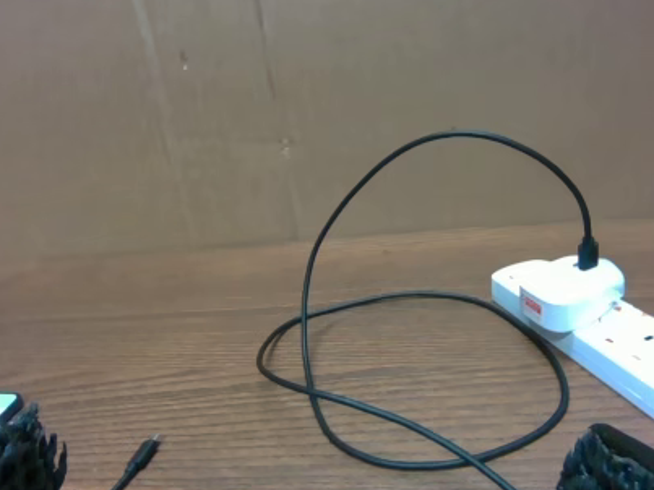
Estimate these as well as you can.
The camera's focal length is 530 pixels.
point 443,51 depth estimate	54.9 centimetres.
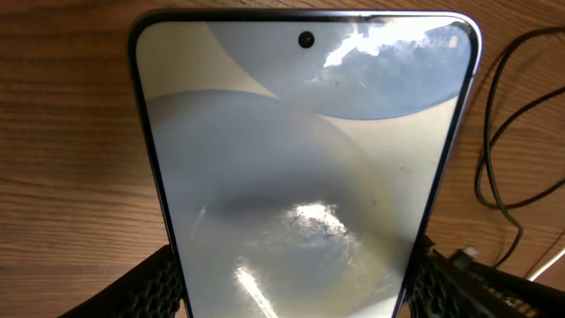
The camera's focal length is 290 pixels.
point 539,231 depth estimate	40.8 centimetres.
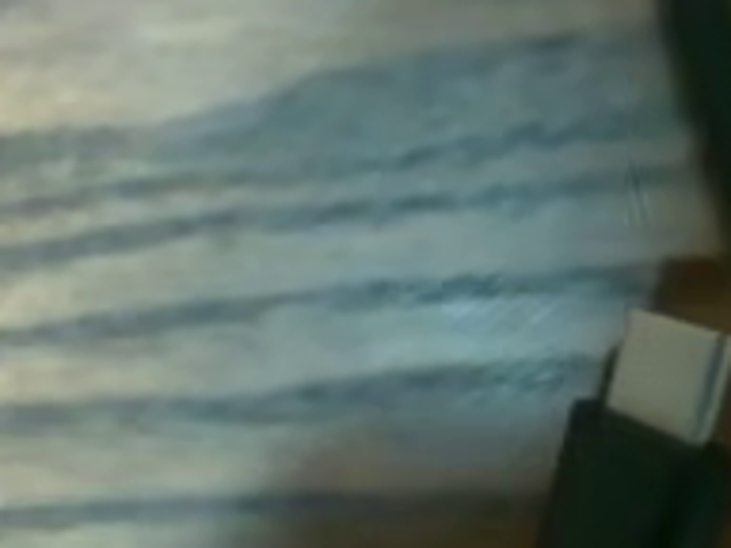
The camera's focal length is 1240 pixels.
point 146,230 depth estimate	10.1 centimetres.
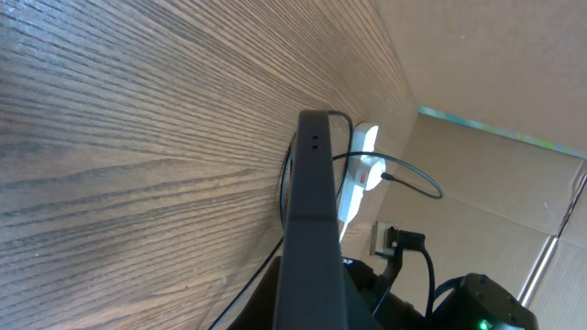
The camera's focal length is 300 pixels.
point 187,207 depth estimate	25.1 centimetres.
